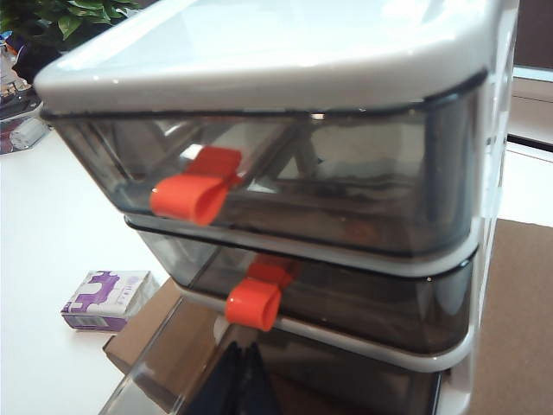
Relative to the hand, does the drawer at (346, 200) fall on the left or right?
=> right
How far must the end effector move forward until its tips are level with the drawer at (346, 200)?
=> 1.9 centimetres
In the wrist cam, what up/down offset separates the end effector's pointing axis from the drawer at (346, 200)?
=> up by 3.4 centimetres
